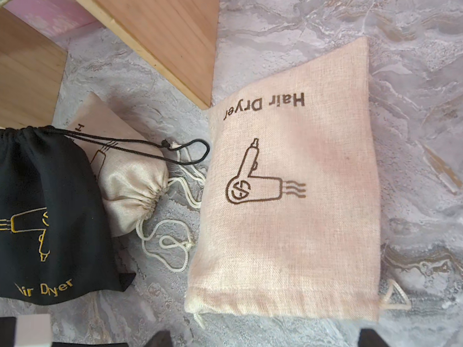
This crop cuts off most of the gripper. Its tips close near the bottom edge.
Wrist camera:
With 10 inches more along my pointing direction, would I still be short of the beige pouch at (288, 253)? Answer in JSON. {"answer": false}
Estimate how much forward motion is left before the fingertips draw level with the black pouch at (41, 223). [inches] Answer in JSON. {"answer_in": 8.4}
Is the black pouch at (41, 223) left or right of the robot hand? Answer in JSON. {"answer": "left"}
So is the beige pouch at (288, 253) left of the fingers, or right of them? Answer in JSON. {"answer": "right"}
